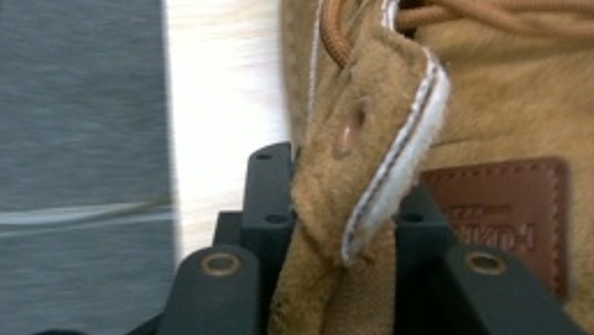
Estimate how far from the lens the spot at 142,239 is. In inches, please. Just the number.

34.1

At what distance from the camera does the spot at 225,259 appear in inches? Just the number.

2.9

The spot at 498,42 or the spot at 5,155, which one's closer?

spot at 498,42

Depth estimate for the spot at 17,107, please. In inches, please. Just the number.

36.2

In terms of distance to the camera, which is greater: the spot at 102,167 or the spot at 486,98?

spot at 102,167

Could you tell me how far apart the spot at 225,259 and the spot at 498,42 really are in inches? Just the number.

4.8

how far apart the spot at 142,239 and the spot at 5,155
In inches, please. Just the number.

12.1

distance from the spot at 17,107 to the spot at 486,98 in inches? Just the number.

38.0

